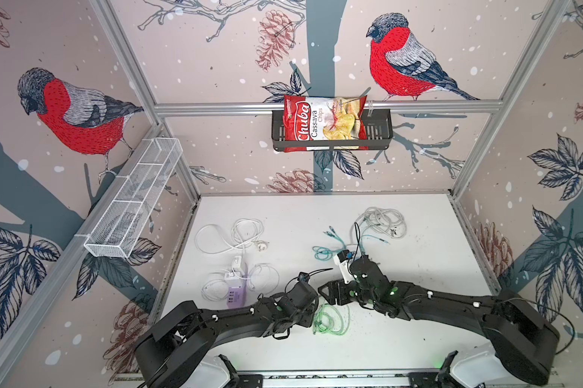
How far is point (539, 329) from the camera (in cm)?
45.3
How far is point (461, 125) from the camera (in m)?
1.043
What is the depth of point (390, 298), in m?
0.629
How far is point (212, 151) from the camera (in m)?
1.119
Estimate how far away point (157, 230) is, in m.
1.007
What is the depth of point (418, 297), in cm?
58.6
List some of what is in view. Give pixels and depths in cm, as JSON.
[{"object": "white wire mesh basket", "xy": [118, 227], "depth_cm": 72.6}, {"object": "red cassava chips bag", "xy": [312, 118], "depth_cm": 90.8}, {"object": "grey power strip cord", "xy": [390, 222], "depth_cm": 113.2}, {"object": "purple socket white cord", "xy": [247, 233], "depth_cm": 110.3}]
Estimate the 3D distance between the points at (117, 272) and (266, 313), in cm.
50.9
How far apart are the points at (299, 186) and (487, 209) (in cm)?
79.7
